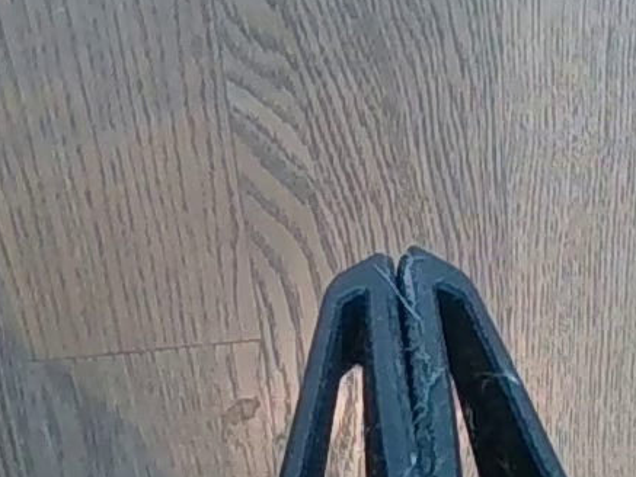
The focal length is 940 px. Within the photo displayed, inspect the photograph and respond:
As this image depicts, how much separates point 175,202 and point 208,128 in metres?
0.04

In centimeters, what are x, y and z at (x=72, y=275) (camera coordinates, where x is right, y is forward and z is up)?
(-12.3, 46.5, -1.9)

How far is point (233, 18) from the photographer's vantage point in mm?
425

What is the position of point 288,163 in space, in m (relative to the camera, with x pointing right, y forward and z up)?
(-0.014, 0.445, 0.034)

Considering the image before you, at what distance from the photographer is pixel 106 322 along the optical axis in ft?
1.55

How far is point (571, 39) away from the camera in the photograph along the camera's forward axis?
0.42 meters

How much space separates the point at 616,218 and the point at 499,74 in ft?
0.29

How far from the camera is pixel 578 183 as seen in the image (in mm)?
443

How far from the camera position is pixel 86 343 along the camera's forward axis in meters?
0.48

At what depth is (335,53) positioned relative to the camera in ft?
1.41

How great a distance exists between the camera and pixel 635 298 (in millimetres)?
459

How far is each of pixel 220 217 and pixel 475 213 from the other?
0.401 feet

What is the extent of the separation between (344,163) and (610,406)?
0.19m

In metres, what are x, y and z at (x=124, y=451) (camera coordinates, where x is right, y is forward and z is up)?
(-0.105, 0.497, -0.116)

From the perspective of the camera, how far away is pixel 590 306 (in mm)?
461

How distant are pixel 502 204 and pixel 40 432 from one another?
27.0 cm

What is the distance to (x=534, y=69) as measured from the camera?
0.43 m
